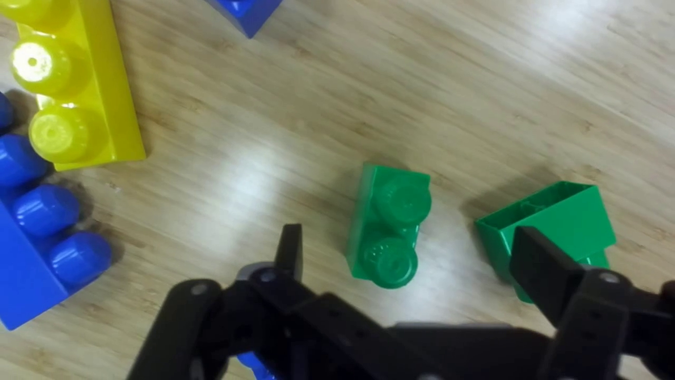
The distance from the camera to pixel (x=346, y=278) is 25.0 cm.
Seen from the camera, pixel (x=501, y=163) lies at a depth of 24.8 cm.
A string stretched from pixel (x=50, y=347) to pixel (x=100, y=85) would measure 16.8 cm.
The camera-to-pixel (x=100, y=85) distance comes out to 19.0 cm.
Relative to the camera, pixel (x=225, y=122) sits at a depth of 23.2 cm.
